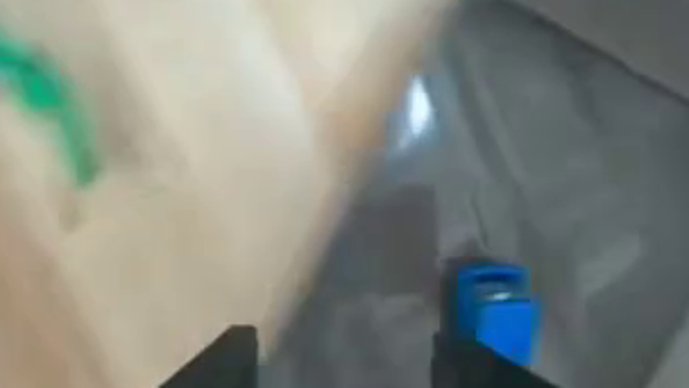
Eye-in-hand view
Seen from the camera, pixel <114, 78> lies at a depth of 8.9 in.
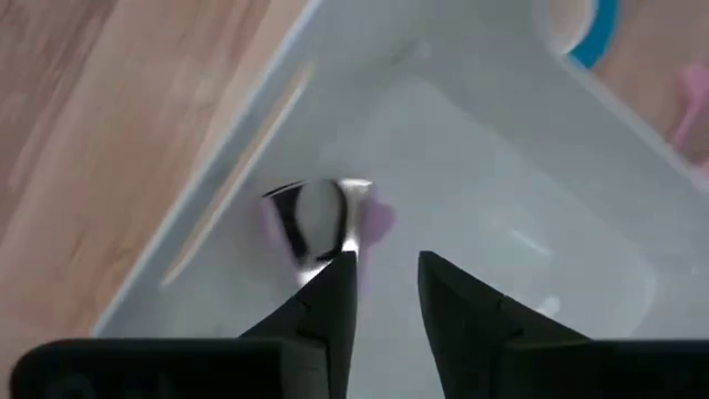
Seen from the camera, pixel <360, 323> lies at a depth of 5.9 in.
